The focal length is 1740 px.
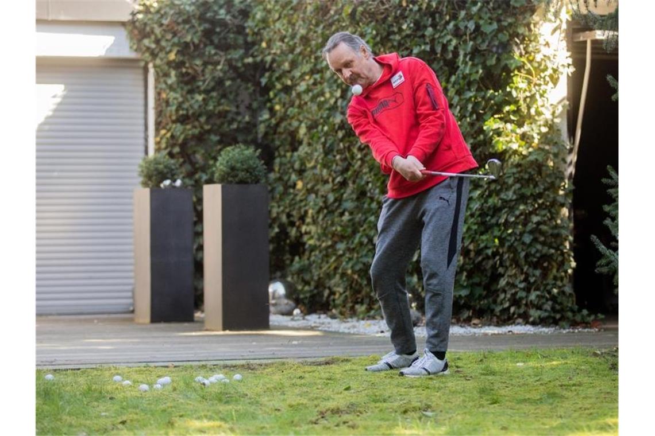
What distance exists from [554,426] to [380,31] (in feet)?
24.5

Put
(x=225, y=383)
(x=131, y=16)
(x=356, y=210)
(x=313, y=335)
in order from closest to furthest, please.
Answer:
(x=225, y=383), (x=313, y=335), (x=356, y=210), (x=131, y=16)

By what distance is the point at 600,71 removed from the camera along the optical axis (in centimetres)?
1501

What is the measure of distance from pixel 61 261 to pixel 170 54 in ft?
7.33

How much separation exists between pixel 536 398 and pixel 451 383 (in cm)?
74

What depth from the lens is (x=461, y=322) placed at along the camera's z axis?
1224cm

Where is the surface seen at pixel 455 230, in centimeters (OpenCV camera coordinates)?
(55, 6, 742)

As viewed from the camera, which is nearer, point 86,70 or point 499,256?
point 499,256

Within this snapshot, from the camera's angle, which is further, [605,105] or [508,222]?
[605,105]

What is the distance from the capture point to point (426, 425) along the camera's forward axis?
539 cm

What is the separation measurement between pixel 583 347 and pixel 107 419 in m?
4.13

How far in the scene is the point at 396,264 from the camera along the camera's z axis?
25.3 feet

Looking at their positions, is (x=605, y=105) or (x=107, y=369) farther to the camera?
(x=605, y=105)

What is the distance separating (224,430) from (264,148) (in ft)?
35.0

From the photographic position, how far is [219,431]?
5347mm

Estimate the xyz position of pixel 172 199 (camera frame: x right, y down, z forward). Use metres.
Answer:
(-1.21, -0.14, 13.65)

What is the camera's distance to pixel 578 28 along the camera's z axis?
41.9 feet

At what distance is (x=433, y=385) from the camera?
6840 millimetres

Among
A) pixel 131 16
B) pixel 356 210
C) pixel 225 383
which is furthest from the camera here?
pixel 131 16

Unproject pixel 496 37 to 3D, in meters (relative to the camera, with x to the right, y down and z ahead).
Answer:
(1.12, -1.20, 11.58)

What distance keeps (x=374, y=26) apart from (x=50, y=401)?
6725mm

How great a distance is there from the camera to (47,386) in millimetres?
6660

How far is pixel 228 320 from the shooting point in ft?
39.7
